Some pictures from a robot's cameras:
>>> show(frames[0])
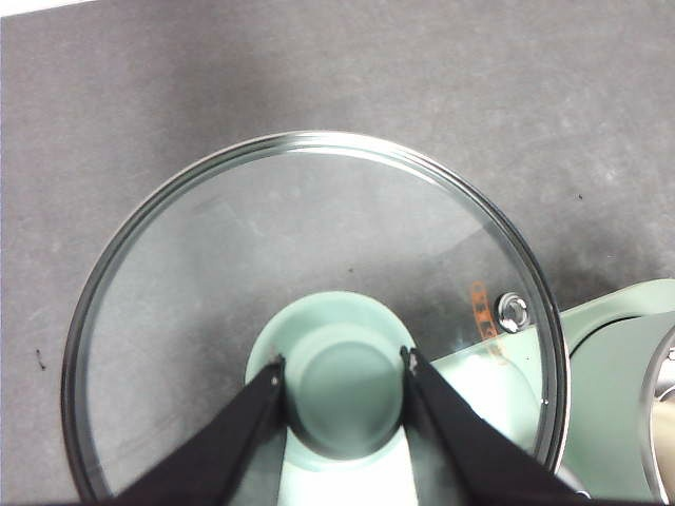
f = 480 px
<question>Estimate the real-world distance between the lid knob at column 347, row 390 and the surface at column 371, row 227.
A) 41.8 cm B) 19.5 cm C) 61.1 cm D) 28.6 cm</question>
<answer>D</answer>
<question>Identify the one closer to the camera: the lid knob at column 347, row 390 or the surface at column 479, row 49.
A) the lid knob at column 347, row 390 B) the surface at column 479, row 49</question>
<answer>A</answer>
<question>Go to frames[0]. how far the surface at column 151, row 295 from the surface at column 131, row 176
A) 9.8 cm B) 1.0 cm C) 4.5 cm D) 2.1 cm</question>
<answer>A</answer>
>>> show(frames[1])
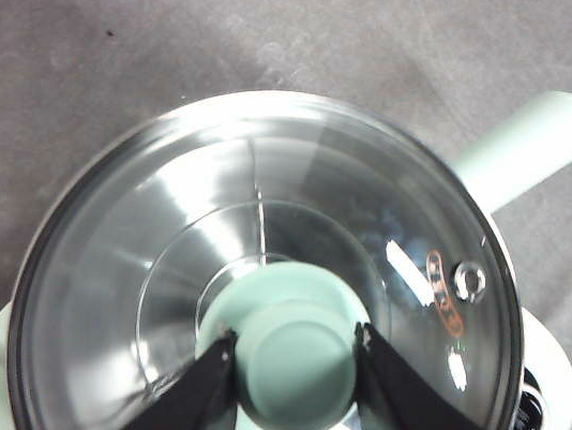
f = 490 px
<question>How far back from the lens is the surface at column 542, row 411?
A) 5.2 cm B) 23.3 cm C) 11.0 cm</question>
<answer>B</answer>
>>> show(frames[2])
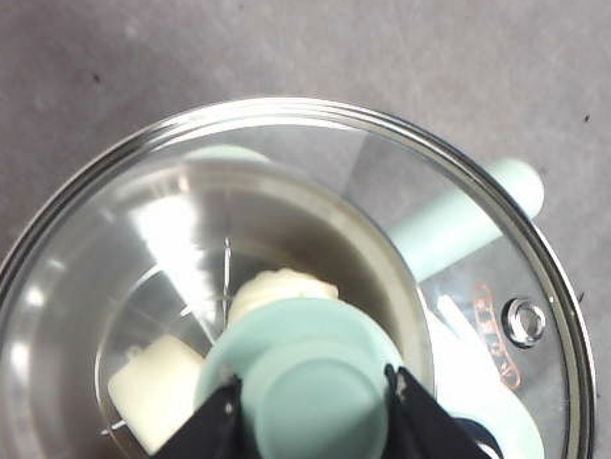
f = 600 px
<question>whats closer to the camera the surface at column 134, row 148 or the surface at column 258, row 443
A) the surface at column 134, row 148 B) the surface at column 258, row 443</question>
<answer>B</answer>
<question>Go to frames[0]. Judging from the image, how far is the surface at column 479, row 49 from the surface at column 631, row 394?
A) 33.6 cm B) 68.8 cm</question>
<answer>A</answer>
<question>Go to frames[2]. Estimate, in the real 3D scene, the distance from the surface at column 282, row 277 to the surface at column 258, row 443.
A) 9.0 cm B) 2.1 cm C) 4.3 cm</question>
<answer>A</answer>
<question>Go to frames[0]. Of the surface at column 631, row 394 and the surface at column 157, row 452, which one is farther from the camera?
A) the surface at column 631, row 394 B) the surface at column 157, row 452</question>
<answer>B</answer>
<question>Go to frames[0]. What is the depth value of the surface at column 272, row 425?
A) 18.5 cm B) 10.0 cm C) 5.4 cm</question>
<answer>B</answer>
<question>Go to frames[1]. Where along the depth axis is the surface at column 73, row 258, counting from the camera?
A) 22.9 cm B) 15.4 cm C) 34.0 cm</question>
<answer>B</answer>
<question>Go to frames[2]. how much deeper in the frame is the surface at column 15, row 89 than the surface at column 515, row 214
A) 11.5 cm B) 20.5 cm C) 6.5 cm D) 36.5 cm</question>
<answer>B</answer>
